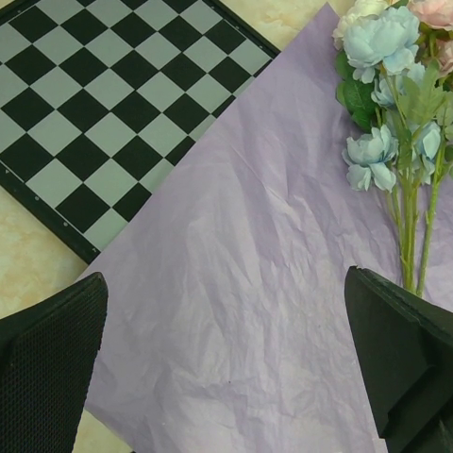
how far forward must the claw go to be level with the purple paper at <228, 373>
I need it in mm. 52
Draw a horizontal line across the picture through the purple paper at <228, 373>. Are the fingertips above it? yes
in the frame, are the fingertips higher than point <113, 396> yes
